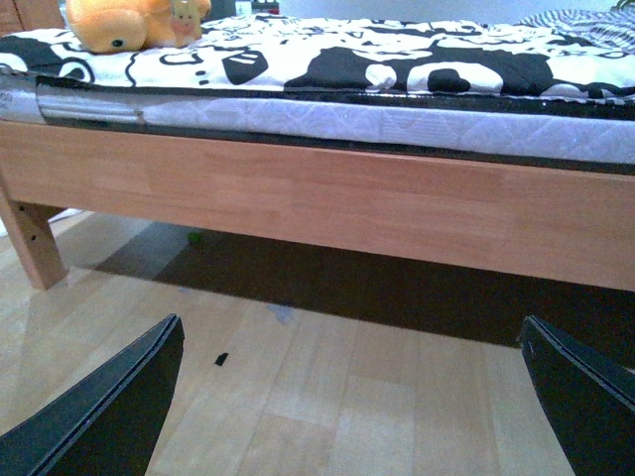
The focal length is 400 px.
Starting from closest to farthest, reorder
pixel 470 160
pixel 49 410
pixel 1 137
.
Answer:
pixel 49 410 → pixel 470 160 → pixel 1 137

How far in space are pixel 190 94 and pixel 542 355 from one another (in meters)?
0.643

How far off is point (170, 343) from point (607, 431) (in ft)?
0.298

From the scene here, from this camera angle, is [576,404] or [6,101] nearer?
[576,404]

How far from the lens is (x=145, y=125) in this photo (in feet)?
2.171

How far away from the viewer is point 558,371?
86 mm

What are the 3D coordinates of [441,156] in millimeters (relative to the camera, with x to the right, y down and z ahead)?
(175, -122, 559)

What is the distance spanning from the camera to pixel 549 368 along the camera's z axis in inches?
3.48

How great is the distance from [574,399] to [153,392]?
8.8 centimetres

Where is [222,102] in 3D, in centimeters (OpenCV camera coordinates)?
(-14.7, -21.7, 61.2)

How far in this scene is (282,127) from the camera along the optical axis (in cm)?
60.1

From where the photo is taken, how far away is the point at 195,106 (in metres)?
0.625

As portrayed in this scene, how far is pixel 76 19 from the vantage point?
677 mm

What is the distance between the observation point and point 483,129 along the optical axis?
1.725ft

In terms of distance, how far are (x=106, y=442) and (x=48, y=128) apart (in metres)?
0.800

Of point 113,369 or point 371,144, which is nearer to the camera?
point 113,369

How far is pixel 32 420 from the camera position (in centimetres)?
6.5
